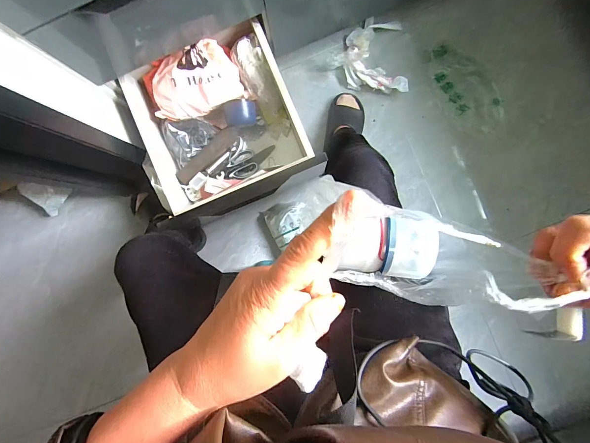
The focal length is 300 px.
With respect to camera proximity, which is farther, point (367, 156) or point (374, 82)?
point (374, 82)

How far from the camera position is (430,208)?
3.310 feet

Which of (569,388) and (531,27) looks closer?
(569,388)

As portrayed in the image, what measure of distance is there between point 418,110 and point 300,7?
50.3 centimetres

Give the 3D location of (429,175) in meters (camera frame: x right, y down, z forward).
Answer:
(0.444, -0.153, 0.994)

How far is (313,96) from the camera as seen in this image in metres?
1.007

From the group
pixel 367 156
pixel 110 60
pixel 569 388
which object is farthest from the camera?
pixel 110 60

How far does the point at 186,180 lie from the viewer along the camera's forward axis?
0.821m

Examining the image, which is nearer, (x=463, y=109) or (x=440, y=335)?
(x=440, y=335)

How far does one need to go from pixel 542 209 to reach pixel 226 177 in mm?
964

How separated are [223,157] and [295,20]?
519 millimetres

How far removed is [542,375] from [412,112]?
2.794 feet

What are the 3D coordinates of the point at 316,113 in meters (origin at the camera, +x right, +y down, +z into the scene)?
(0.072, -0.366, 1.021)

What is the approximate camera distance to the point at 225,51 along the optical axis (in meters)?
0.800

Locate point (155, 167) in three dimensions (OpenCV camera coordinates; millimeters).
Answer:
(-360, -139, 774)

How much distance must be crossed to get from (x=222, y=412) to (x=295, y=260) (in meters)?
0.109

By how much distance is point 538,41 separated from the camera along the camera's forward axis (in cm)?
99.8

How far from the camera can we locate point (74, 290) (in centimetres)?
102.9

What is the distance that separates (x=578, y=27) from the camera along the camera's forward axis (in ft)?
3.257

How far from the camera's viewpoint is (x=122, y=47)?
2.676ft

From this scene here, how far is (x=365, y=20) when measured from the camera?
0.990 m

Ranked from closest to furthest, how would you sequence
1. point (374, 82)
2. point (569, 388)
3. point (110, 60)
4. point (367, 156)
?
point (569, 388) → point (367, 156) → point (110, 60) → point (374, 82)

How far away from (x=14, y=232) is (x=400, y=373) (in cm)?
133.7
